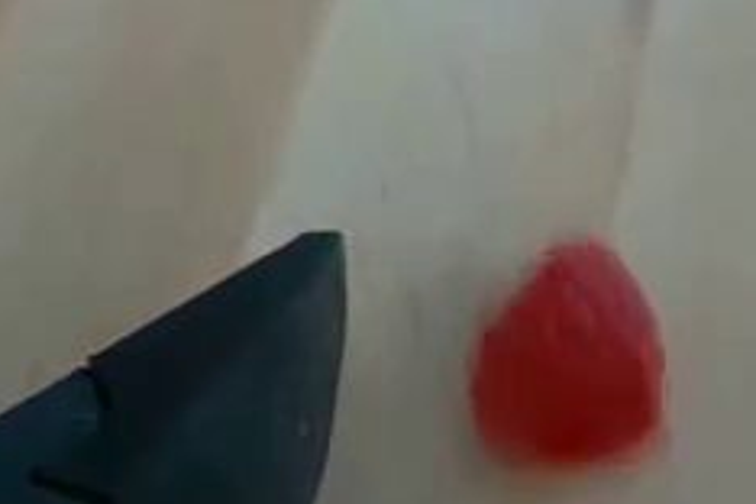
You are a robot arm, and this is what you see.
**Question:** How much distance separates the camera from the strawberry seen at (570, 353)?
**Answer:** 0.125 m

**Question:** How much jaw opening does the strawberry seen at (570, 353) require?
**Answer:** 0.023 m

